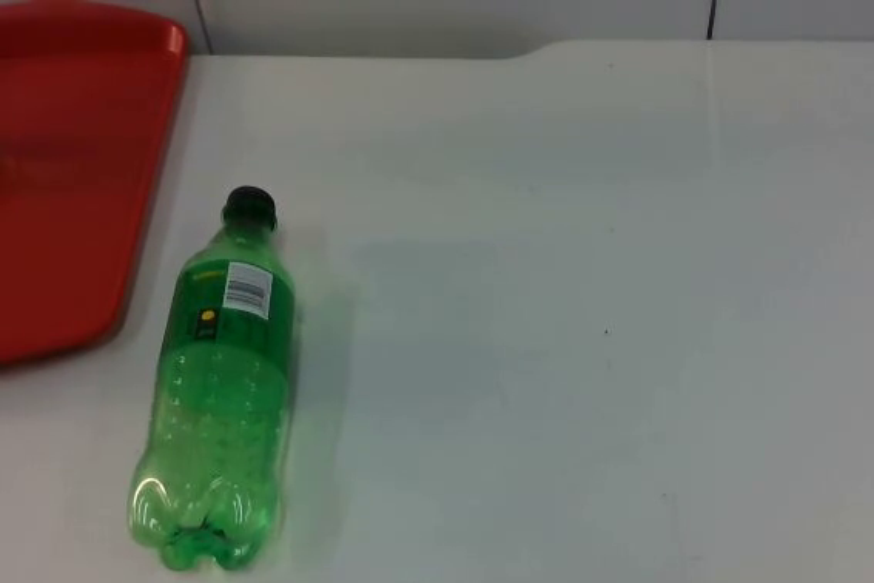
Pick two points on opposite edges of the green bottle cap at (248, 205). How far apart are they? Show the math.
True size ≈ 2.7 cm
Opposite edges: (227, 202), (274, 209)
Apparent size = √((274 - 227)² + (209 - 202)²) = 48 px
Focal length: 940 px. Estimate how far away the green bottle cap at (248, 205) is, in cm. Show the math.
Distance = focal length · true size / apparent size = 940 · 2.7 / 48 = 52.9 cm
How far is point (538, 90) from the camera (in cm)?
69.1
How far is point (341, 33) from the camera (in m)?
0.744
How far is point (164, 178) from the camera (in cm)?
64.0
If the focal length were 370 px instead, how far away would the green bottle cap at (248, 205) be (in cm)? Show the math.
Distance = focal length · true size / apparent size = 370 · 2.7 / 48 = 20.8 cm
